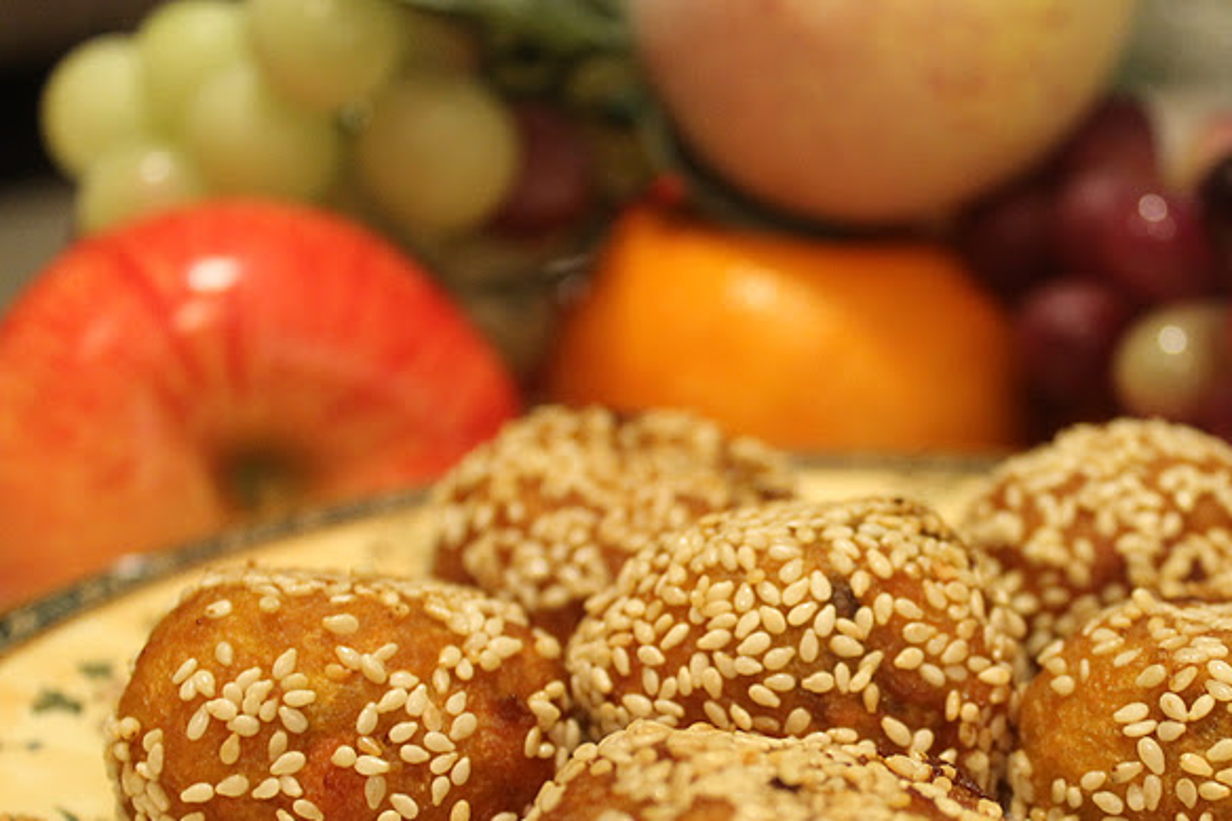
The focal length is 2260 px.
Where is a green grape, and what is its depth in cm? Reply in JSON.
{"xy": [437, 153], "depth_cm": 32.1}
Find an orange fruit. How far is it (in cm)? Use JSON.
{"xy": [790, 336], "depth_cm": 32.3}
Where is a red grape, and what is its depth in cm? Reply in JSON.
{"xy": [1133, 237], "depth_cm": 30.8}
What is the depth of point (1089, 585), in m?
0.256
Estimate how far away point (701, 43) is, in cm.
31.6
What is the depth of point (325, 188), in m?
0.330
